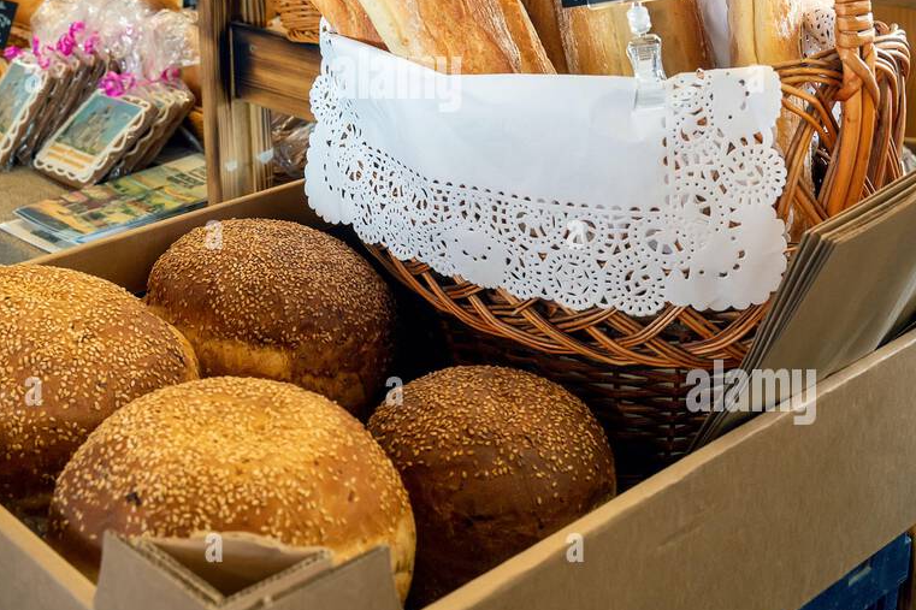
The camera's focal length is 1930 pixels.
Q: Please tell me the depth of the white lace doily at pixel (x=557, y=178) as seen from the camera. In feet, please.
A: 4.7
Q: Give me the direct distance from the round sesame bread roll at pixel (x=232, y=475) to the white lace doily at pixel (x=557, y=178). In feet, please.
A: 1.2
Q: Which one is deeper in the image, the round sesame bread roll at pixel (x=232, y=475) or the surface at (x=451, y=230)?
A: surface at (x=451, y=230)
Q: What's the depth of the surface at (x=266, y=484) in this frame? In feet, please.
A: 4.0
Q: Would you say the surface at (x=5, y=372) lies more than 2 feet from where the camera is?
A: Yes
